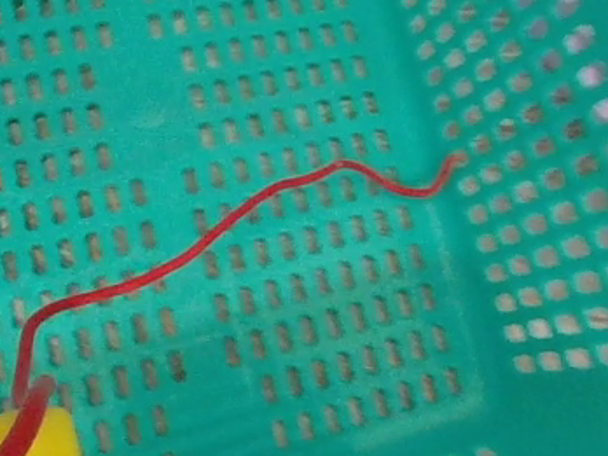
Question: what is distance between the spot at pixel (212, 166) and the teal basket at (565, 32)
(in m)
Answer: Straight line: 0.127 metres.

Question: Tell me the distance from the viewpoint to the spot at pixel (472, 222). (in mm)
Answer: Approximately 239 millimetres.

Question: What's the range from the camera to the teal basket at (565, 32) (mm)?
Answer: Around 184 millimetres.

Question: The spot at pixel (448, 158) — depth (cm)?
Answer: I'd estimate 24.4 centimetres.

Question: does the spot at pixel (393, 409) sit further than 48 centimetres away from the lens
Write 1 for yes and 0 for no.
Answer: 0

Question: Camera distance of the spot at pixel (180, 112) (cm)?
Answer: Estimated at 24.7 centimetres.

